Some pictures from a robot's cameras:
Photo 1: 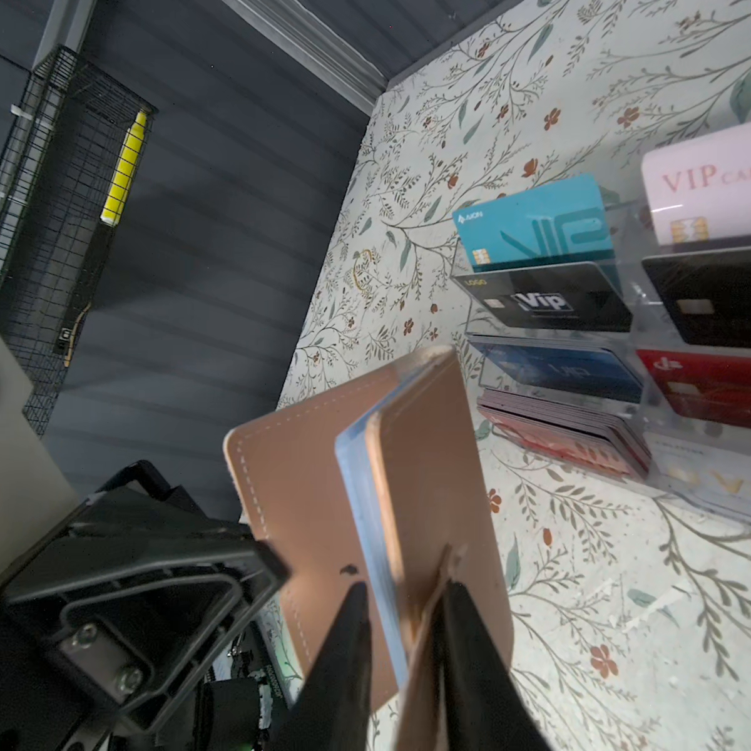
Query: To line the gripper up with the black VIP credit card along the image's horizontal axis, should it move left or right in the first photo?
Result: right
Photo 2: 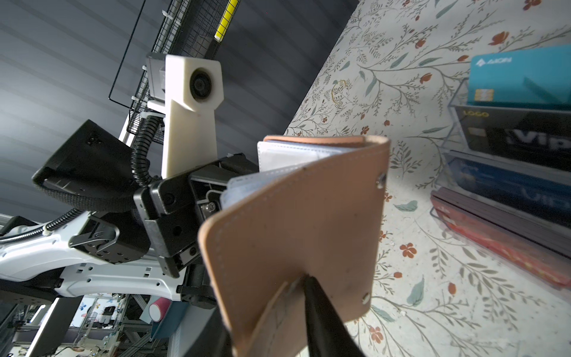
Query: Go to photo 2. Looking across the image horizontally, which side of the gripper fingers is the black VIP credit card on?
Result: right
